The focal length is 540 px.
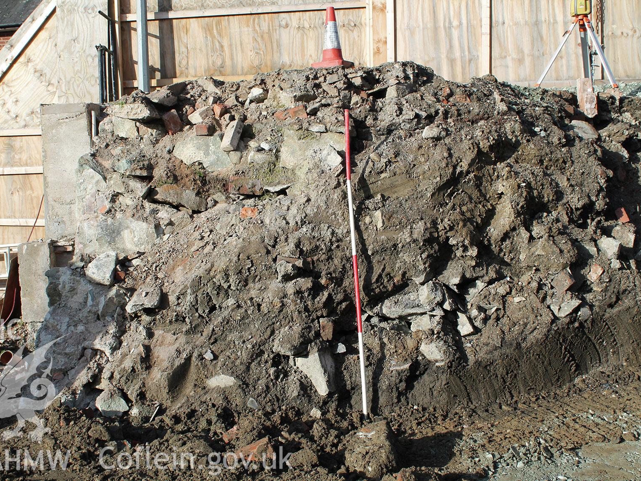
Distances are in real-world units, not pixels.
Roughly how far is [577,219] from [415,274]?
1.70 m

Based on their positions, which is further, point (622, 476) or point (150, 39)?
point (150, 39)

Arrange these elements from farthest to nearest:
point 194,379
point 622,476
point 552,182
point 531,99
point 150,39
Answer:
point 150,39 > point 531,99 > point 552,182 > point 194,379 > point 622,476

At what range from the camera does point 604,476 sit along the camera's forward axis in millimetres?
3340

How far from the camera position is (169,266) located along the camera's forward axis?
456 cm

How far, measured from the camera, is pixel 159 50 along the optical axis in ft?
23.1

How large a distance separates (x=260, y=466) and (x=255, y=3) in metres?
5.83

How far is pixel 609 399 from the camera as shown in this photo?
13.9ft

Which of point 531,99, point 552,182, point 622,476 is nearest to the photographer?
point 622,476

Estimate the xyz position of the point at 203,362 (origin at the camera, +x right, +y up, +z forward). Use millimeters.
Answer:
(-897, -932, 4110)

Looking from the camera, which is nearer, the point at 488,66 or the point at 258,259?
the point at 258,259

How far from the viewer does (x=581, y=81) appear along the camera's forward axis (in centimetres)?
597

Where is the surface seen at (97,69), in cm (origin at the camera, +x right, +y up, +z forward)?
(-290, 222, 695)

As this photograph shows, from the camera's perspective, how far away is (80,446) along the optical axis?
354 centimetres

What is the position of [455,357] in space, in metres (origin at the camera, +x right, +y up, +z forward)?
(1.05, -0.91, 4.22)

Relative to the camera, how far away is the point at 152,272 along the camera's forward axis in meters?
4.59

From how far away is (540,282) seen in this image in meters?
4.62

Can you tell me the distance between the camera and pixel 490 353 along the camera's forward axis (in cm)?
431

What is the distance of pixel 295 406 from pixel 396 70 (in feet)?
11.0

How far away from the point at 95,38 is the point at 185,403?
519 centimetres

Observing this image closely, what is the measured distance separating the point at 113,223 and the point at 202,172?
37.5 inches

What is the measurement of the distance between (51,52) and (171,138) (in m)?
3.63
